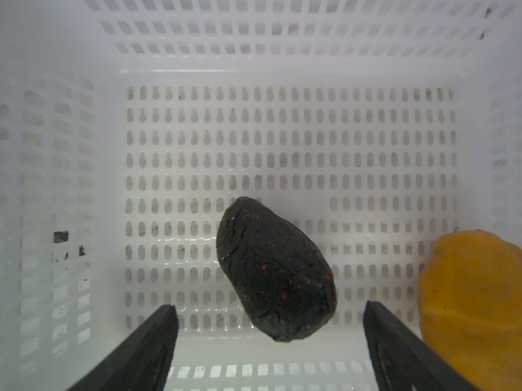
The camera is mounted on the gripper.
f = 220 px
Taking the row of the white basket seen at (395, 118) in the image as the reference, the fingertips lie below it.
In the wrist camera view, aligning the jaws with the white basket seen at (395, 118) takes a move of 10 cm to the right and 6 cm up.
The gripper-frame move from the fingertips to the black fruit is 0 cm to the right, 1 cm up and 2 cm forward.
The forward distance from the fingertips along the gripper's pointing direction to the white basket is 12 cm.
